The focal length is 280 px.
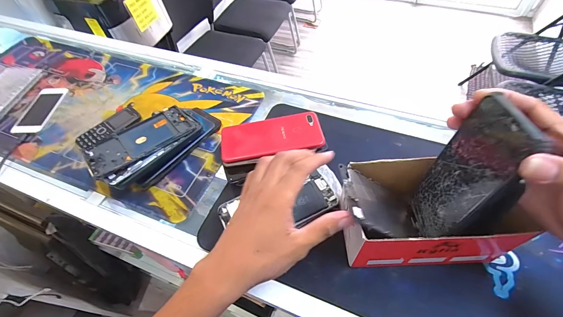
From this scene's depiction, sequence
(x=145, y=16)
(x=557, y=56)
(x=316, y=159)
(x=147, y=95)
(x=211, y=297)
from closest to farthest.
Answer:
(x=211, y=297) < (x=316, y=159) < (x=147, y=95) < (x=145, y=16) < (x=557, y=56)

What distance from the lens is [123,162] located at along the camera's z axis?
1.315ft

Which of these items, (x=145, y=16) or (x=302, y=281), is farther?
(x=145, y=16)

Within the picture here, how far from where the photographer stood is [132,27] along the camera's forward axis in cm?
109.9

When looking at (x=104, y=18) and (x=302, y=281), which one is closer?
(x=302, y=281)

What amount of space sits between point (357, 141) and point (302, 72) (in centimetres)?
198.9

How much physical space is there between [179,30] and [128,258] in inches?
57.74

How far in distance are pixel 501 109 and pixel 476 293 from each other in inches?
8.85

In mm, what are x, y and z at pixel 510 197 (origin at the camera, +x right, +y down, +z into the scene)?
(196, 33, 236)

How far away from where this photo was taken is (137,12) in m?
1.065

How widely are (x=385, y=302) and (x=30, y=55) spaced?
3.006 ft

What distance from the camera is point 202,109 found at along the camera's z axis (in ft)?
1.722

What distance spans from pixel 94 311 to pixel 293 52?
218.3cm

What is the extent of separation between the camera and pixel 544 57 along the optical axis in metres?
1.821

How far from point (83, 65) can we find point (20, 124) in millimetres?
195

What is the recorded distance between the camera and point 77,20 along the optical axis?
1069 mm

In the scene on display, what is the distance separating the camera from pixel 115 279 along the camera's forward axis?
1.193 metres

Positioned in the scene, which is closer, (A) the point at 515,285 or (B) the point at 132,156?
(A) the point at 515,285

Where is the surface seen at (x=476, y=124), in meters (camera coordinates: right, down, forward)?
(0.183, -0.032, 0.260)

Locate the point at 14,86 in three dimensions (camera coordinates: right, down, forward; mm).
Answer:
(-544, -146, 564)

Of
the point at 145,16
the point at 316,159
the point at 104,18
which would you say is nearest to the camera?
the point at 316,159

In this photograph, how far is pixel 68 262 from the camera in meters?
0.966

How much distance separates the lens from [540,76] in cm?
148.1
